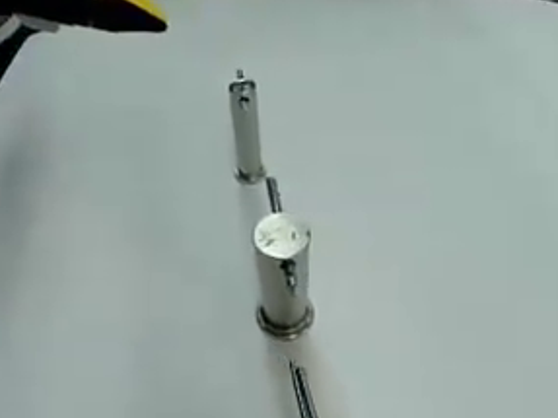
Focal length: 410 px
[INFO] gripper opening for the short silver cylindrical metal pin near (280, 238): 18 mm
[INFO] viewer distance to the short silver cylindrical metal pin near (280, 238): 137 mm
